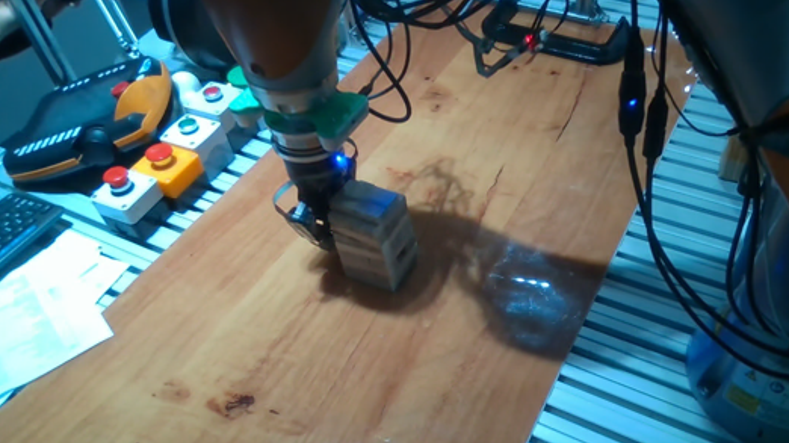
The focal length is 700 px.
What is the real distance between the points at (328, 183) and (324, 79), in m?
0.152
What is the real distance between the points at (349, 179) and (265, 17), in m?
0.319
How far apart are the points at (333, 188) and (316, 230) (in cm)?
6.1
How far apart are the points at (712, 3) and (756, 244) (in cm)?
29.2
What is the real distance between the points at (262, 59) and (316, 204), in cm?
23.0
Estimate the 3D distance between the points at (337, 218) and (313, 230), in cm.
8.5
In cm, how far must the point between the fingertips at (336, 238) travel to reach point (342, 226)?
2.0
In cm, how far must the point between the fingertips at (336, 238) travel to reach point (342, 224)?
2.1
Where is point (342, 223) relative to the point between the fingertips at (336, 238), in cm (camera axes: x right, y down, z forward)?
0.9, -2.1, -0.1
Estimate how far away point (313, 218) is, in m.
0.931
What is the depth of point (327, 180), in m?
0.868
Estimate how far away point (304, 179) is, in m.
0.862
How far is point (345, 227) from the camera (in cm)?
99.5
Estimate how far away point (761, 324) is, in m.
0.689
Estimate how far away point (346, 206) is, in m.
0.969
